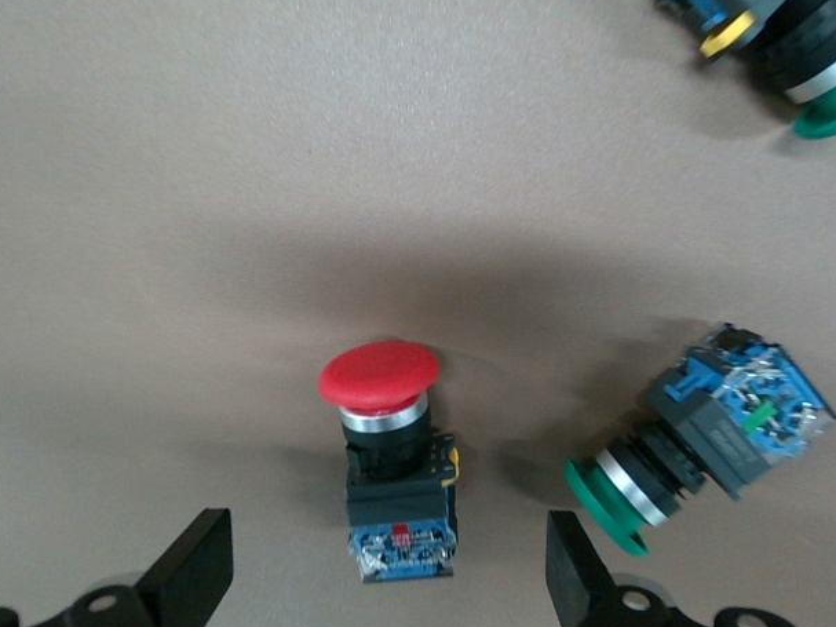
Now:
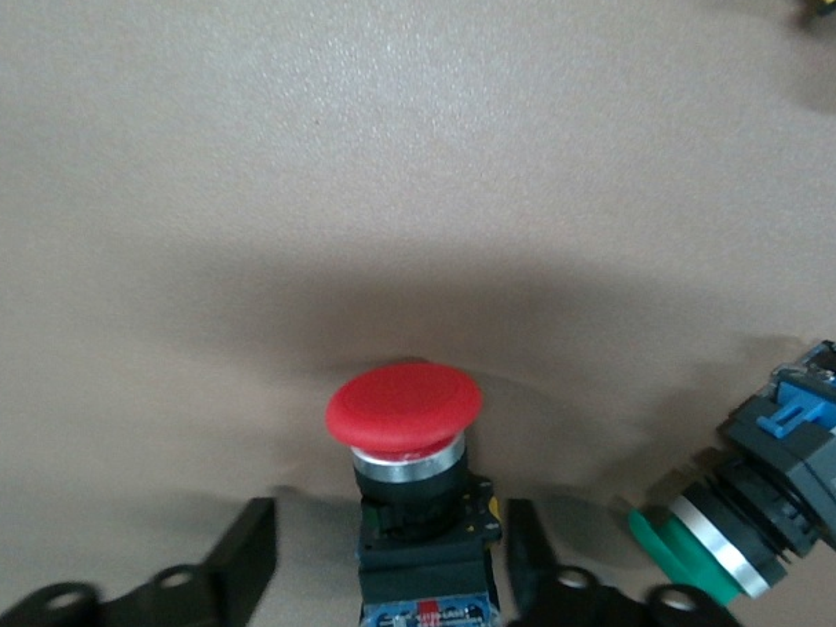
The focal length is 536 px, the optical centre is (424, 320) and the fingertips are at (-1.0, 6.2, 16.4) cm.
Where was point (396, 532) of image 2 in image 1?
[373, 471]
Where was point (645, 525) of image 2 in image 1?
[574, 472]
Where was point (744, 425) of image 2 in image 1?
[656, 391]
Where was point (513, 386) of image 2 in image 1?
[470, 359]
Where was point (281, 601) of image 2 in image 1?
[290, 531]
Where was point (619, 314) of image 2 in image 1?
[557, 301]
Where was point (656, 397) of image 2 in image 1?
[588, 369]
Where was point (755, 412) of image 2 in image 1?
[665, 381]
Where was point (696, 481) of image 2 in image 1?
[617, 436]
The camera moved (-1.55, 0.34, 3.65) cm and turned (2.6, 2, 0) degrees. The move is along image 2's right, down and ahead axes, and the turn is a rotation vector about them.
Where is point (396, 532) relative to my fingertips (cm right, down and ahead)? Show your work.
Same point in image 1: (373, 471)
Lens distortion: small
Without the rotation = (373, 471) rotated by (-2.6, -2, 0) degrees = (353, 498)
Shift in x = 353 - 396 = -43 px
Pixels from centre = 353 - 424 = -71 px
Depth = (focal length * move right - pixels from centre * move ahead) / shift = (536 * (-1.55) - (-71) * 3.65) / (-43) = (-830.8 - (-259.15)) / (-43) = -571.65 / (-43) = 13.3 cm
Right of the camera = (x - centre x) * depth / focal length = (396 - 424) * 13.3 / 536 = -0.7 cm
Down from the camera = (y - centre y) * depth / focal length = (532 - 320) * 13.3 / 536 = 5.3 cm
From the fingertips = (right, down, depth) - fingertips = (-0.7, 5.3, 13.3) - (-1.0, 6.2, 16.4) = (0.3, -0.9, -3.1) cm
Between the fingers? maybe
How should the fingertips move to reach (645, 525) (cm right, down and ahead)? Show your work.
Same point in image 1: (574, 472)
Lens distortion: small
Without the rotation = (574, 472) rotated by (-2.6, -2, 0) degrees = (556, 497)
Shift in x = 556 - 645 = -89 px
Pixels from centre = 556 - 424 = 132 px
Depth = (focal length * move right - pixels from centre * move ahead) / shift = (536 * (-1.55) - 132 * 3.65) / (-89) = (-830.8 - 481.8) / (-89) = -1312.6 / (-89) = 14.7 cm
Right of the camera = (x - centre x) * depth / focal length = (645 - 424) * 14.7 / 536 = 6.1 cm
Down from the camera = (y - centre y) * depth / focal length = (525 - 320) * 14.7 / 536 = 5.6 cm
From the fingertips = (right, down, depth) - fingertips = (6.1, 5.6, 14.7) - (-1.0, 6.2, 16.4) = (7.1, -0.6, -1.7) cm
Between the fingers? no
